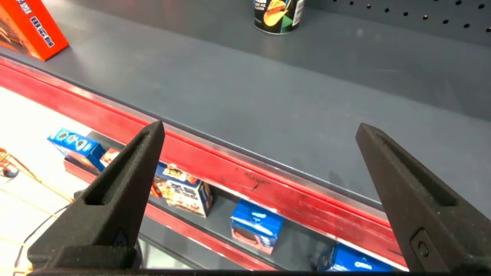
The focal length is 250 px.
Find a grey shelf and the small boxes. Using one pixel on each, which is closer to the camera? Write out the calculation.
Grey shelf: pixel (308, 91), depth ~ 31.9 cm
Small boxes: pixel (257, 222), depth ~ 43.8 cm
Compare the depths: 31.9 < 43.8
Closer to the camera: grey shelf
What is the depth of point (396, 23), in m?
0.389
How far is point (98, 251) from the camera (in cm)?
6.2
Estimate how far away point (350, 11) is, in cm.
39.9
